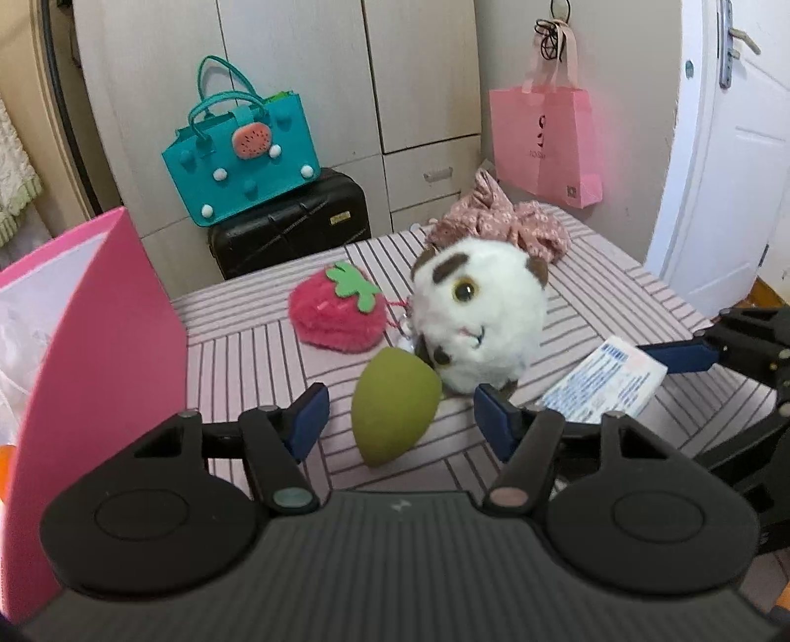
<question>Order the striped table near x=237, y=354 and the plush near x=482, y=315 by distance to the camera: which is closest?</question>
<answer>The plush</answer>
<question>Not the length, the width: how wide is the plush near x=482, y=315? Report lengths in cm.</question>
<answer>Approx. 6.4 cm</answer>
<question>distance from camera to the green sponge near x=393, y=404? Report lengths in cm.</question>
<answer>Approx. 15.8 cm</answer>
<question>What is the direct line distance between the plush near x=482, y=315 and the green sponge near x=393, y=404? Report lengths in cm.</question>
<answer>Approx. 5.4 cm</answer>
